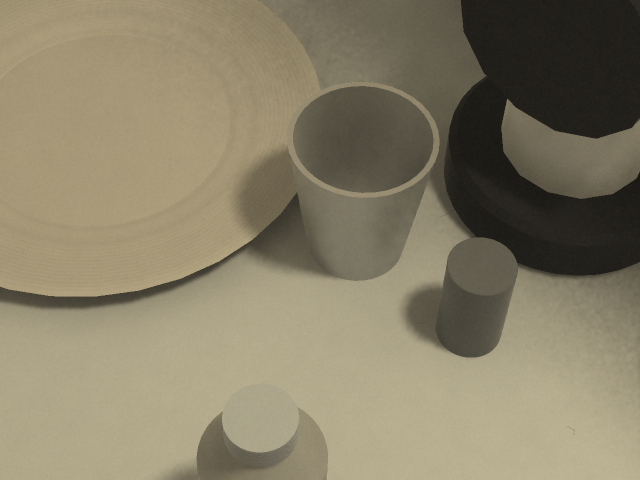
Between the cylinder at pixel (475,296) and the bottle at pixel (262,439), which is further from where the shot was taken? -> cylinder
The cup at pixel (360,158) is less than 1000 millimeters from camera, true? -> yes
Camera-wise, the point at (134,37) or the point at (370,149), which is closer? -> point at (370,149)
Is the separation between the point at (483,151) and the camera under 1000 millimeters? -> yes
